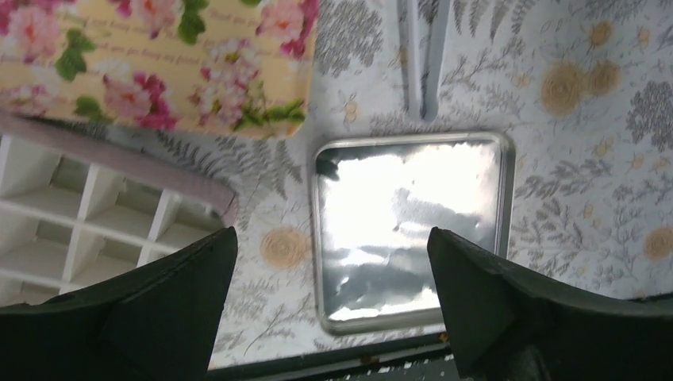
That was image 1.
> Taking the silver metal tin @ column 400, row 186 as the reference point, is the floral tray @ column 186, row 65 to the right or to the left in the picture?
Left
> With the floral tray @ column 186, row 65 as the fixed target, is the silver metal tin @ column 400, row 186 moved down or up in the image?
Up
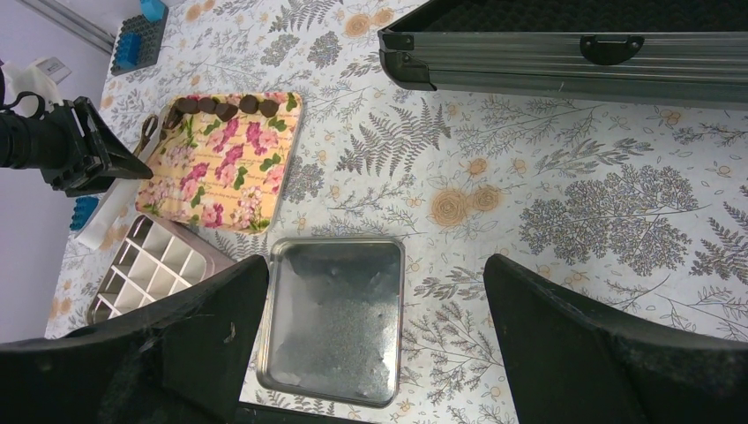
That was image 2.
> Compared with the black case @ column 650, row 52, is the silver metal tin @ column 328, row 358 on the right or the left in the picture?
Left
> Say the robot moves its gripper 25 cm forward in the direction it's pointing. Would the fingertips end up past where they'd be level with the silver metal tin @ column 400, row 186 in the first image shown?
Yes
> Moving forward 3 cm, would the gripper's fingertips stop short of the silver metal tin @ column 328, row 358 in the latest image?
Yes
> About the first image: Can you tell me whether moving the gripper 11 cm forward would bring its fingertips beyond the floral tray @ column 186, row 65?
No
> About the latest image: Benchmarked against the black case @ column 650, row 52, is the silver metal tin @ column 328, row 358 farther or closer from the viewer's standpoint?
Farther
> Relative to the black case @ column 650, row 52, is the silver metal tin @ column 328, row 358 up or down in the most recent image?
Down
